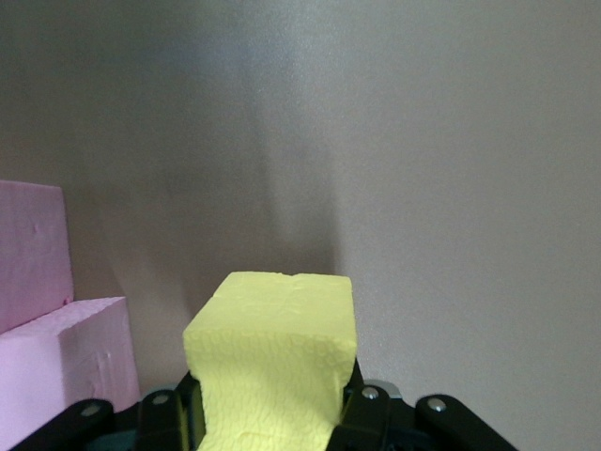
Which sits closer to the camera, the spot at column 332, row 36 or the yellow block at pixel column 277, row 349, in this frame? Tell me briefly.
Closer: the yellow block at pixel column 277, row 349
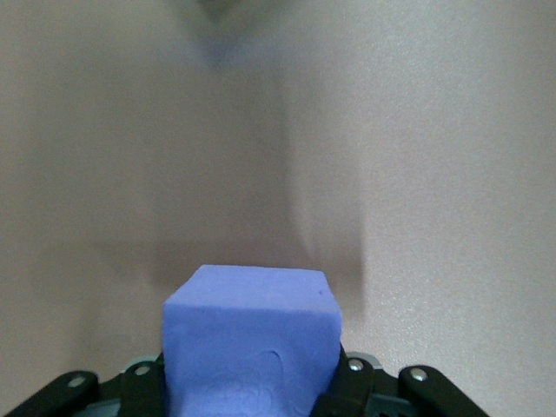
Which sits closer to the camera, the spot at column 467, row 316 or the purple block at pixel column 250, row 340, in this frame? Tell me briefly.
Closer: the purple block at pixel column 250, row 340
